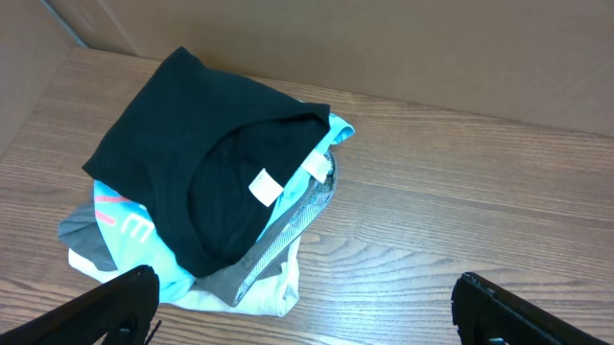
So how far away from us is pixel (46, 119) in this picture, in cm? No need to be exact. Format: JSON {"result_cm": 48}
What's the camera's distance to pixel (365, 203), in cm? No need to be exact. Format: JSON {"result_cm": 46}
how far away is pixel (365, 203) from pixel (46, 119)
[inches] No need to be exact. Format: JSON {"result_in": 20}
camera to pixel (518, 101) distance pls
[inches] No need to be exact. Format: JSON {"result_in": 19}
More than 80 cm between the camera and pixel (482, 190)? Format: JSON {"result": false}
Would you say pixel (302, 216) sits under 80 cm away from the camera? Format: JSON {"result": true}
